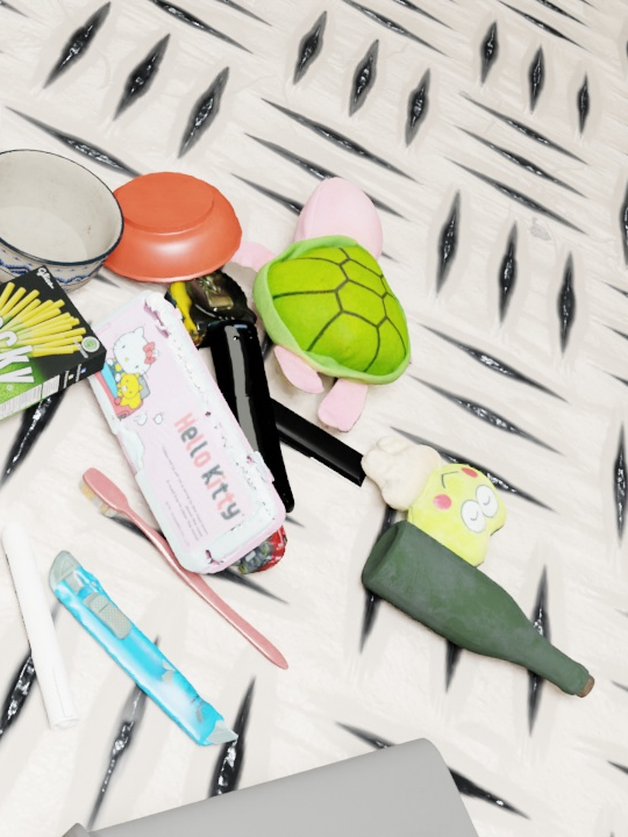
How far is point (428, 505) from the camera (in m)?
0.774
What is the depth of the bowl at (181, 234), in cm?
84.2
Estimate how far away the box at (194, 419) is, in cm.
71.7
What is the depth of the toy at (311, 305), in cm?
85.3
